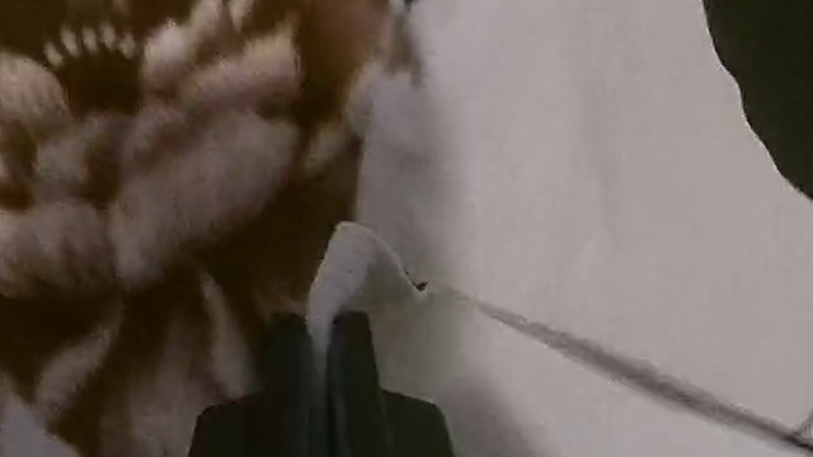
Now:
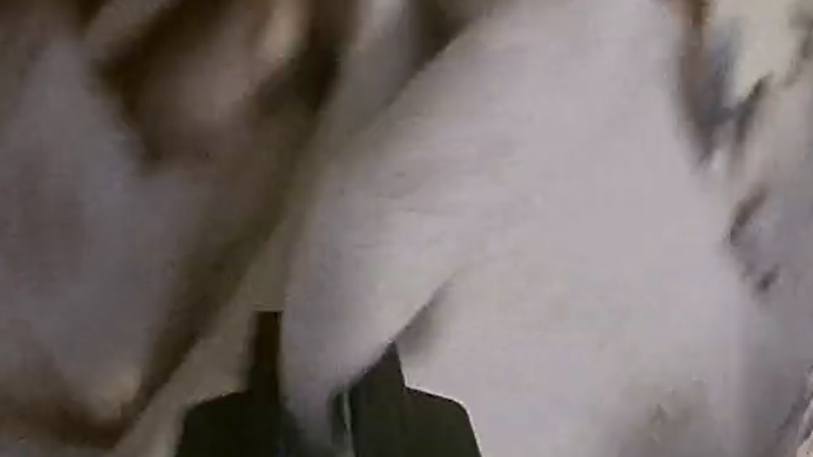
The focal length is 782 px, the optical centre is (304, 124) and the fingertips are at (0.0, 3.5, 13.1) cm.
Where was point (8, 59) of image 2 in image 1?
out of view
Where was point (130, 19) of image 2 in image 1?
[74, 373]
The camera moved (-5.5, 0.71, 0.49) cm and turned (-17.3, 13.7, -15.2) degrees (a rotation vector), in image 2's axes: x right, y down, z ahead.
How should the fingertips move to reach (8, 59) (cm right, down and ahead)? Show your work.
In image 1: out of view, so can't triangulate
Estimated depth ~ 11.7 cm
Right of the camera ~ -4.7 cm
Down from the camera ~ -1.0 cm
From the fingertips = (right, down, depth) - fingertips = (-4.7, -1.0, 11.7) - (0.0, 3.5, 13.1) = (-4.7, -4.5, -1.4) cm
Between the fingers? no
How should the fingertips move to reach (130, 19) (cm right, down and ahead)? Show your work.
In image 1: (74, 373)
Lens distortion: noticeable, but triangulation still works here
With the camera's turn undone = (74, 373) rotated by (17.3, -13.7, 15.2) degrees = (-166, 45)
Parallax in x = -166 - 130 = -296 px
Pixels from centre = -166 - 304 = -470 px
Depth = (focal length * move right - pixels from centre * move ahead) / parallax = (782 * (-5.5) - (-470) * 0.49) / (-296) = (-4301 - (-230.3)) / (-296) = -4070.7 / (-296) = 13.8 cm
Right of the camera = (x - centre x) * depth / focal length = (130 - 304) * 13.8 / 782 = -3.1 cm
Down from the camera = (y - centre y) * depth / focal length = (19 - 124) * 13.8 / 782 = -1.9 cm
From the fingertips = (right, down, depth) - fingertips = (-3.1, -1.9, 13.8) - (0.0, 3.5, 13.1) = (-3.1, -5.4, 0.7) cm
Between the fingers? no
